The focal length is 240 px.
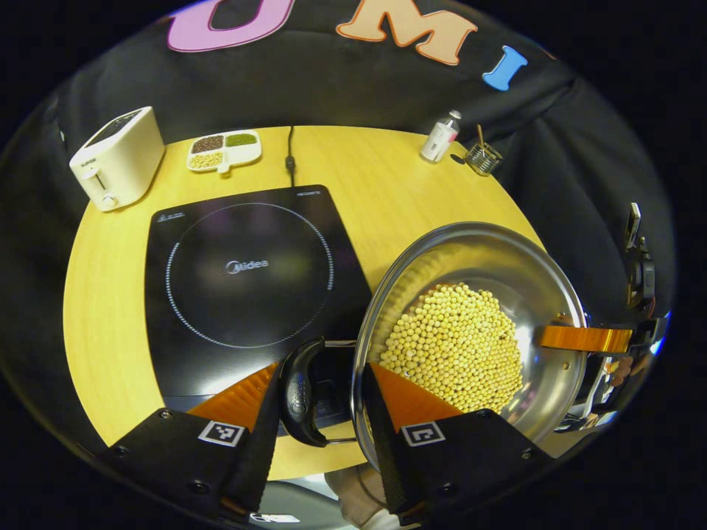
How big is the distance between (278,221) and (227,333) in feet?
0.581

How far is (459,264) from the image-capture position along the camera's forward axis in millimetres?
217

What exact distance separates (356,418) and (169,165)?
55.8 cm

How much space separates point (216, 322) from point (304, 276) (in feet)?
0.402

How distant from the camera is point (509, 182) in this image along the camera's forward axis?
768 mm

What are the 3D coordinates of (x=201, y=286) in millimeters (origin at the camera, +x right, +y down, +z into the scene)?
(-179, 29, 236)

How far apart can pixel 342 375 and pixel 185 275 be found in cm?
22.5

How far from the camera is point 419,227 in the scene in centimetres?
41.2

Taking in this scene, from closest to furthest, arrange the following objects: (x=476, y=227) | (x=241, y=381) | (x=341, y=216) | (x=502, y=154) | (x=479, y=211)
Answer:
(x=241, y=381) → (x=476, y=227) → (x=341, y=216) → (x=479, y=211) → (x=502, y=154)

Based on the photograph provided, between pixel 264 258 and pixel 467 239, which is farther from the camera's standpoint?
pixel 264 258

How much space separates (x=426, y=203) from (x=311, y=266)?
0.976 ft

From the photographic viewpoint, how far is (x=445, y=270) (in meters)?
0.216

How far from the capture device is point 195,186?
32.6cm

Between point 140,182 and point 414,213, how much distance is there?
0.511m

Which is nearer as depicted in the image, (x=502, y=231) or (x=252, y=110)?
(x=502, y=231)

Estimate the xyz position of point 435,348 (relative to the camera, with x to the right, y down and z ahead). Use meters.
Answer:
(0.083, 0.092, 0.210)

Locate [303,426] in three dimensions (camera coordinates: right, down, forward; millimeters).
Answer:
(-24, 100, 97)

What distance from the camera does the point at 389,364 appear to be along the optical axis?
187mm

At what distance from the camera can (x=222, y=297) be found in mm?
240

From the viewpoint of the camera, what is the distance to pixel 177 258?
0.237 metres

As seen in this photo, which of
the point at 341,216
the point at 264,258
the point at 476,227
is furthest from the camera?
the point at 341,216

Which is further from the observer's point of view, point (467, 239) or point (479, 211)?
point (479, 211)

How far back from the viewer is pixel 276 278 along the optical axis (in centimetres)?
26.9
